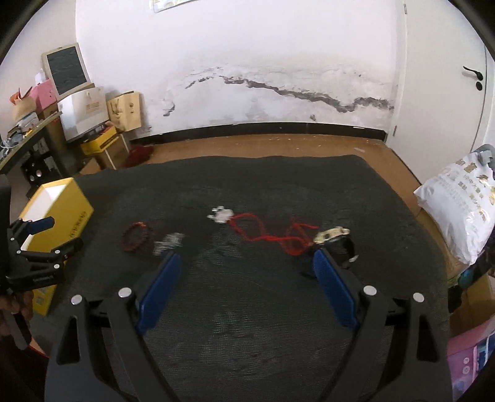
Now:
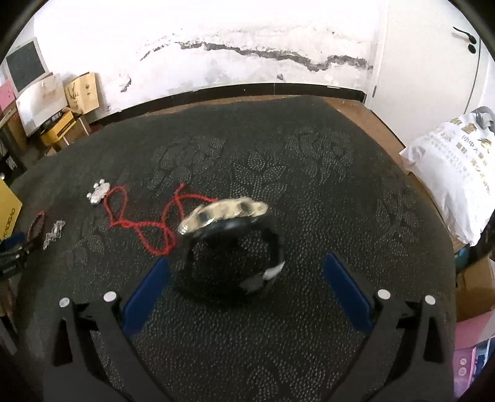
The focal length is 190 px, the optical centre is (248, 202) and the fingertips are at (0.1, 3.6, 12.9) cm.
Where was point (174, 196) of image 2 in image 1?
[292, 223]
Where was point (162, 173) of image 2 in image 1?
[274, 208]
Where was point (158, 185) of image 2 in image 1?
[275, 215]
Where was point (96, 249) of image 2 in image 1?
[234, 255]
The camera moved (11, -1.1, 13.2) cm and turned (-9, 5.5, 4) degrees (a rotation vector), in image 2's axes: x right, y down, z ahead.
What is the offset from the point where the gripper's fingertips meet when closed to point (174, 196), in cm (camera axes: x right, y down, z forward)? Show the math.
Match in image 1: (292, 223)
Lens distortion: small
Corrected for the turn = (292, 223) rotated by (9, -5.5, -4) degrees = (273, 191)
Disparity in x = 273 − 174 = 99 px
Pixels from centre = 273 − 248 = 25 px
Depth = (focal length × move right − pixels from centre × move ahead) / disparity = (190 × 11 − 25 × 13.2) / 99 = (2090 − 330) / 99 = 1760 / 99 = 17.8 cm
Right of the camera ≈ -7.4 cm
Down from the camera ≈ -0.6 cm
From the fingertips = (right, down, depth) − fingertips = (-7.4, -0.6, 17.8) − (0.1, 3.6, 12.9) = (-7.5, -4.2, 4.9) cm
Between the fingers? no
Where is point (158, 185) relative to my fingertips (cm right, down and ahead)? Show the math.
Match in image 1: (275, 215)
Lens distortion: too large to triangulate
Estimated depth ≈ 18.5 cm
Right of the camera ≈ -9.5 cm
Down from the camera ≈ -1.8 cm
From the fingertips = (right, down, depth) − fingertips = (-9.5, -1.8, 18.5) − (0.1, 3.6, 12.9) = (-9.6, -5.4, 5.6) cm
Between the fingers? no
